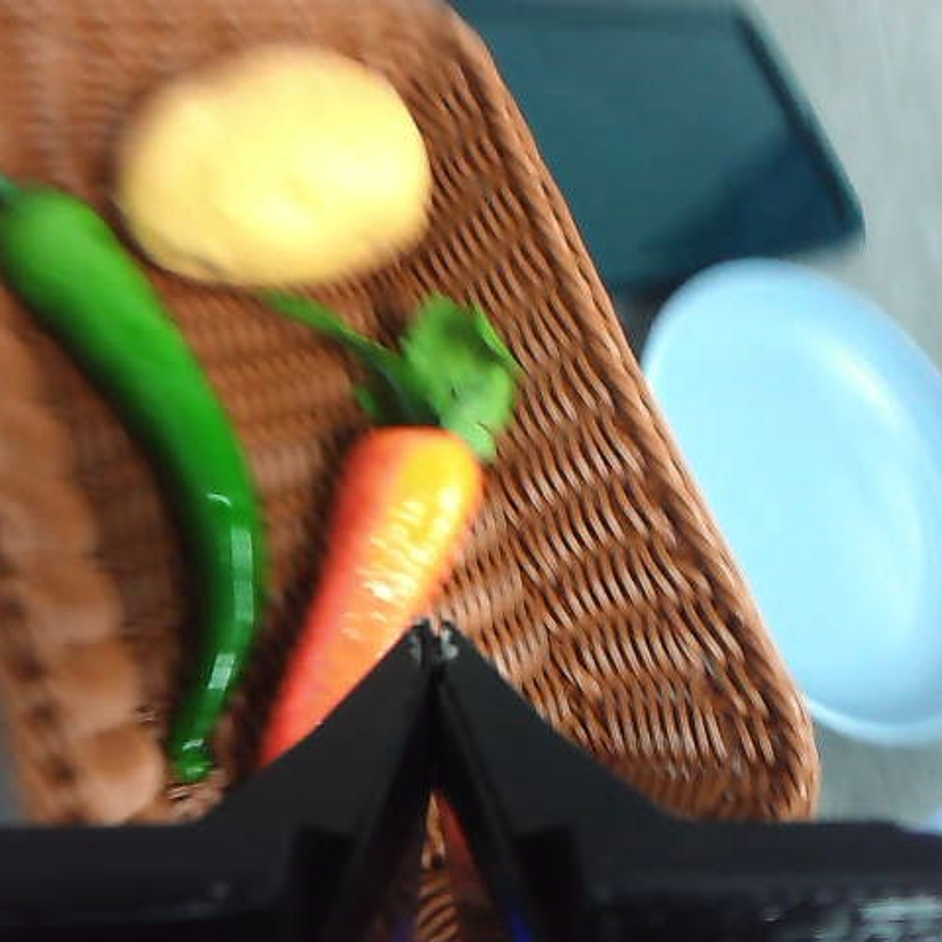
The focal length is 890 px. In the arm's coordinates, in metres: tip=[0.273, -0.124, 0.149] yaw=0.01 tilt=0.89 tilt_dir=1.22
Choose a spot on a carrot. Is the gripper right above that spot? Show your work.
Carrot: pixel (379, 560)
Spot straight below the gripper: (234, 772)
Gap right in the picture ≈ 0.026 m
Gap up in the picture ≈ 0.051 m
Picture right, in the arm's axes = (cos(yaw), sin(yaw)) = (cos(0.01), sin(0.01)) = (1.000, 0.010)
Picture up, in the arm's axes = (-sin(yaw), cos(yaw)) = (-0.010, 1.000)
Move = gap right × picture right + gap up × picture up = 0.026 × (1.000, 0.010) + 0.051 × (-0.010, 1.000) = (0.025, 0.051) m
Goal = tip + move = (0.273, -0.124) + (0.025, 0.051) = (0.298, -0.073) m
Length of the move = √(0.025² + 0.051²) = 0.057 m
Lined up (within 0.02 m)? 0.057 ≥ 0.02, so no
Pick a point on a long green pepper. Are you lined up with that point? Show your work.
Long green pepper: pixel (144, 395)
Spot straight below the gripper: (234, 772)
Gap right in the picture ≈ -0.041 m
Gap up in the picture ≈ 0.088 m
Picture right, in the arm's axes = (cos(yaw), sin(yaw)) = (cos(0.01), sin(0.01)) = (1.000, 0.010)
Picture up, in the arm's axes = (-sin(yaw), cos(yaw)) = (-0.010, 1.000)
Move = gap right × picture right + gap up × picture up = -0.041 × (1.000, 0.010) + 0.088 × (-0.010, 1.000) = (-0.042, 0.088) m
Goal = tip + move = (0.273, -0.124) + (-0.042, 0.088) = (0.231, -0.036) m
Length of the move = √((-0.042)² + 0.088²) = 0.098 m
Lined up (within 0.02 m)? 0.098 ≥ 0.02, so no
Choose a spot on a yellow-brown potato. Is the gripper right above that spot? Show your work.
Yellow-brown potato: pixel (275, 167)
Spot straight below the gripper: (234, 772)
Gap right in the picture ≈ -0.019 m (measured in the arm's xy plane; from this camera angle, the point appears right of the landing spot)
Gap up in the picture ≈ 0.146 m
Picture right, in the arm's axes = (cos(yaw), sin(yaw)) = (cos(0.01), sin(0.01)) = (1.000, 0.010)
Picture up, in the arm's axes = (-sin(yaw), cos(yaw)) = (-0.010, 1.000)
Move = gap right × picture right + gap up × picture up = -0.019 × (1.000, 0.010) + 0.146 × (-0.010, 1.000) = (-0.020, 0.146) m
Goal = tip + move = (0.273, -0.124) + (-0.020, 0.146) = (0.253, 0.022) m
Length of the move = √((-0.020)² + 0.146²) = 0.147 m
Lined up (within 0.02 m)? 0.147 ≥ 0.02, so no
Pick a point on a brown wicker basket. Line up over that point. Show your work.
Brown wicker basket: pixel (615, 568)
Spot straight below the gripper: (234, 772)
Gap right in the picture ≈ 0.108 m
Gap up in the picture ≈ 0.062 m
Picture right, in the arm's axes = (cos(yaw), sin(yaw)) = (cos(0.01), sin(0.01)) = (1.000, 0.010)
Picture up, in the arm's axes = (-sin(yaw), cos(yaw)) = (-0.010, 1.000)
Move = gap right × picture right + gap up × picture up = 0.108 × (1.000, 0.010) + 0.062 × (-0.010, 1.000) = (0.107, 0.063) m
Goal = tip + move = (0.273, -0.124) + (0.107, 0.063) = (0.380, -0.061) m
Length of the move = √(0.107² + 0.063²) = 0.124 m
Lined up before moving (within 0.02 m)? 0.124 ≥ 0.02, so no
